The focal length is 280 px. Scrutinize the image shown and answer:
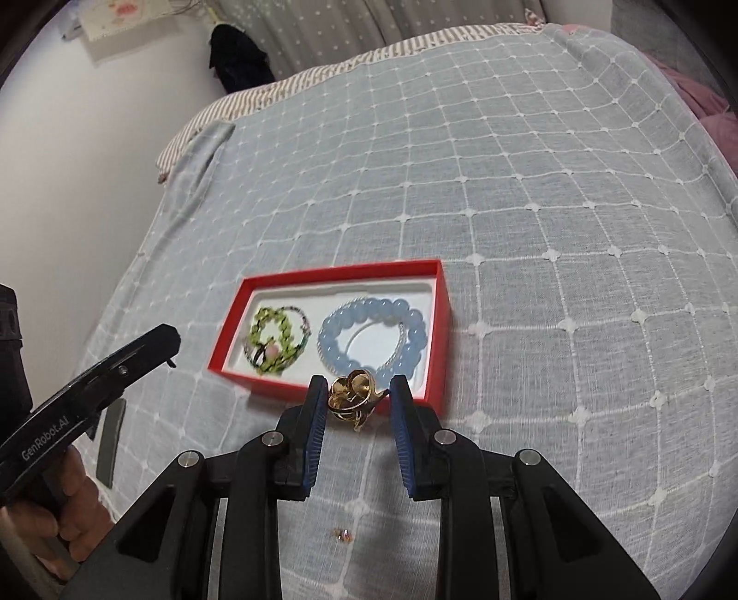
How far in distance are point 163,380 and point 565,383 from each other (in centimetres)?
43.6

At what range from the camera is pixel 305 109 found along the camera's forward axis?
0.64 meters

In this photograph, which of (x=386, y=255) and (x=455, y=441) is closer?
(x=455, y=441)

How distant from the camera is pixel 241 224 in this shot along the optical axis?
46.1 cm

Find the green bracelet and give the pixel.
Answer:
[277, 337]

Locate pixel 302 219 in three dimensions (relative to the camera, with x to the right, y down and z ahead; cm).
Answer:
(-8.2, -12.9, 37.8)

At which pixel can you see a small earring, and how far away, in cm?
(344, 534), 14.8 cm

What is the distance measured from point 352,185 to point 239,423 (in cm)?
33.8

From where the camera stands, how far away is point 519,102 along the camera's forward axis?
354 millimetres

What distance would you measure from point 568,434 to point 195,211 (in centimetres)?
85.9

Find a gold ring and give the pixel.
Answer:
[353,397]

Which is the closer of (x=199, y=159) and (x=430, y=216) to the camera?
(x=430, y=216)

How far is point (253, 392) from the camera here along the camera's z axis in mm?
242

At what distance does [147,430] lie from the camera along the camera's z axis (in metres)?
0.27

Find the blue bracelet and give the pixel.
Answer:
[369,333]

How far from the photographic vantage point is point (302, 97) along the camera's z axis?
0.65 metres

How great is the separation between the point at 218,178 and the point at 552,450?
35.58 inches

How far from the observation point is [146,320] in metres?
0.43

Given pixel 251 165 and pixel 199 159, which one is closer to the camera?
pixel 251 165

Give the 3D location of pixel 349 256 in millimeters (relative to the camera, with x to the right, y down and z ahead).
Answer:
(-12, -57, 294)

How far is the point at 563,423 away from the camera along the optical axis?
0.13 meters
